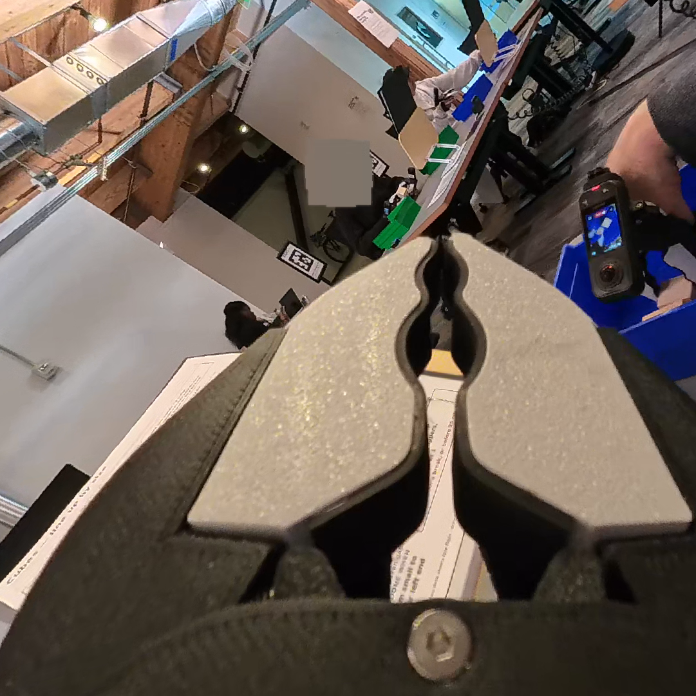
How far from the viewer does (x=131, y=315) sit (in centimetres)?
472.1

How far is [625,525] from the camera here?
0.061m

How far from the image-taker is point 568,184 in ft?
9.711

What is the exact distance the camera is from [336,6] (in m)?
4.162

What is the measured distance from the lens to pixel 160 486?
76 mm

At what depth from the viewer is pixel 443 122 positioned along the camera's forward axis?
3177 millimetres

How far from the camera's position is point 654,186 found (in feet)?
1.426

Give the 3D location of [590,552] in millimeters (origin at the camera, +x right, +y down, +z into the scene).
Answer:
(29, 23, 60)

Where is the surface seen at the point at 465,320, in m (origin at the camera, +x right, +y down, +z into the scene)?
(0.023, -0.006, 0.096)

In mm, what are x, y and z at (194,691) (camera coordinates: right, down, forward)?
(-12, 29, 53)

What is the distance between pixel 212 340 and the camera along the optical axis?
490.2 centimetres

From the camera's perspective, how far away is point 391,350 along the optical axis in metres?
0.090
